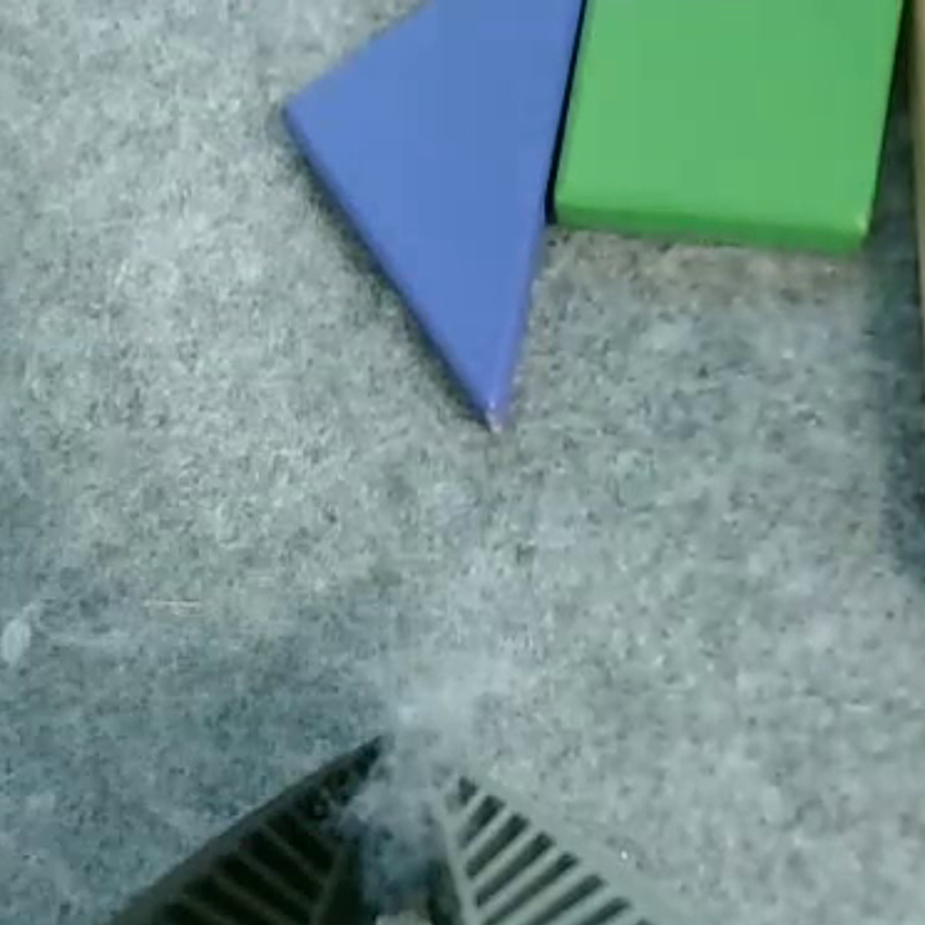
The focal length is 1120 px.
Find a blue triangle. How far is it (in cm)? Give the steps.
Position in the image: (428, 135)
Opposite edges: (320, 176), (546, 214)
Span in pixels = sqrt((546 - 320)^2 + (214 - 176)^2) = 229 px
True span ≈ 2.8 cm
Depth = focal length * true span / span in pixels = 1120 * 2.8 / 229 = 13.7 cm
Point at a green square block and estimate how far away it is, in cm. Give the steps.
Position in the image: (727, 118)
Opposite edges: (571, 98), (883, 128)
Span in pixels = sqrt((883 - 571)^2 + (128 - 98)^2) = 313 px
True span ≈ 3.5 cm
Depth = focal length * true span / span in pixels = 1120 * 3.5 / 313 = 12.5 cm
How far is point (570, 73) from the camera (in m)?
0.134
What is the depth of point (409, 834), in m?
0.123
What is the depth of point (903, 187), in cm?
13.2
